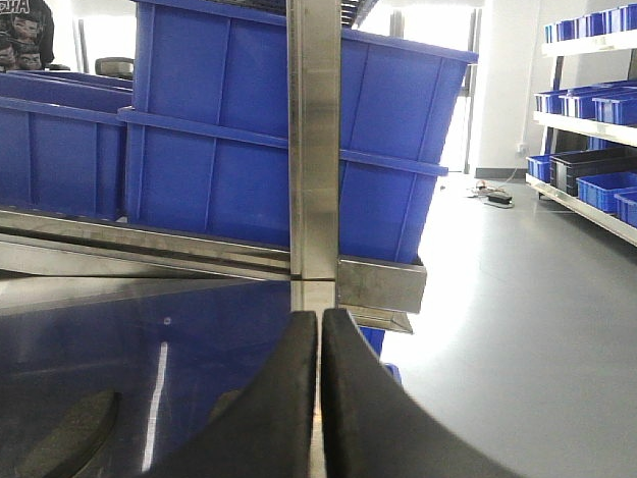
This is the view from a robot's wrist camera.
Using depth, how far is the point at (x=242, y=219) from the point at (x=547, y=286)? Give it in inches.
93.9

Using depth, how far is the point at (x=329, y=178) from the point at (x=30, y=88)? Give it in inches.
29.5

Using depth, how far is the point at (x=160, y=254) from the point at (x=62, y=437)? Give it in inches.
13.9

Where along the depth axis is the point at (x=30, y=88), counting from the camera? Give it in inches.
40.0

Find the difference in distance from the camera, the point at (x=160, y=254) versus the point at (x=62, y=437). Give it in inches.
13.0

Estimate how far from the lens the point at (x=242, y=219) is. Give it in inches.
29.2

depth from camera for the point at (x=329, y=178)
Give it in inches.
24.6

